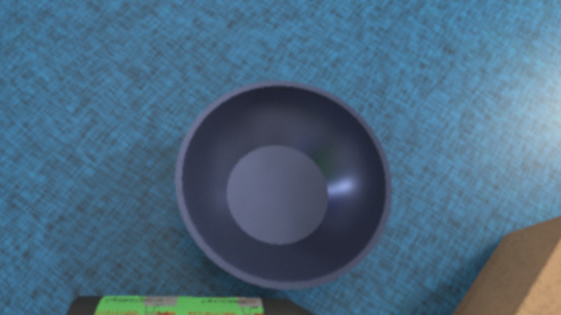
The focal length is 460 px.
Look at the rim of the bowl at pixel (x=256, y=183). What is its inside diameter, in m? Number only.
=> 0.135
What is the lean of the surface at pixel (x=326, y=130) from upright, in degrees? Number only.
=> 40
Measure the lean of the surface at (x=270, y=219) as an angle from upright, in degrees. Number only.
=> 90
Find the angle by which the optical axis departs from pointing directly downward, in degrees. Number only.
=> 22
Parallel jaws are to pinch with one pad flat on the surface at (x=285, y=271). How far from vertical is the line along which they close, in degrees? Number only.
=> 54
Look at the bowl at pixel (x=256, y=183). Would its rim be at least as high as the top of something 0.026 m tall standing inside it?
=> Yes
